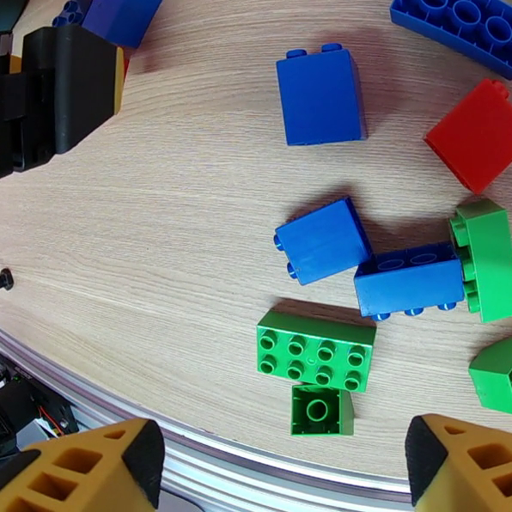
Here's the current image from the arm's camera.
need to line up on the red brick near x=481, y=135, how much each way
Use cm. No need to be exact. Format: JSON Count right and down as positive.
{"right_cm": 8, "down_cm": -7}
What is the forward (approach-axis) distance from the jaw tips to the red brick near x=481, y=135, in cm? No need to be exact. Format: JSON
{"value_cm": 7}
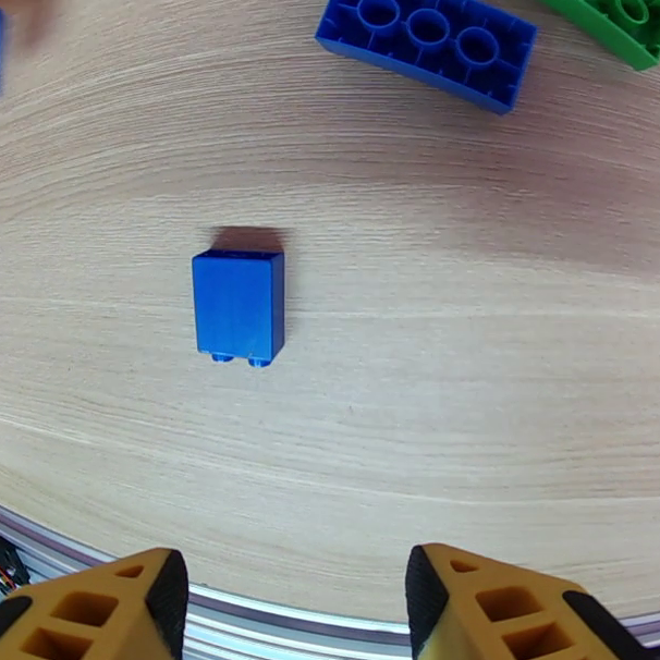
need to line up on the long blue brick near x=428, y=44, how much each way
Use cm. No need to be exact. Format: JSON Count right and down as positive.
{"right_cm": 4, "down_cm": -11}
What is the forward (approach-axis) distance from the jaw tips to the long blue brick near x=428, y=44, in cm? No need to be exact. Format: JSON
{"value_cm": 8}
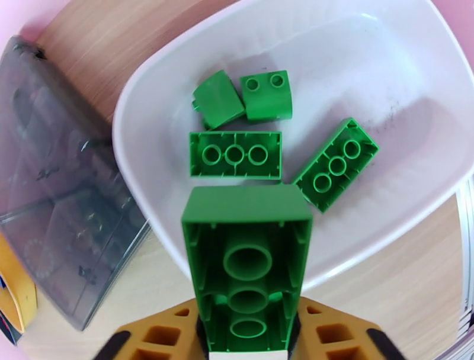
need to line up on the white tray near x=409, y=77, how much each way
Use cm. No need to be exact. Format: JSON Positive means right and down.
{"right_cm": 14, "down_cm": -10}
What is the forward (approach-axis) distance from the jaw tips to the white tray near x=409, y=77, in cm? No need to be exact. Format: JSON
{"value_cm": 13}
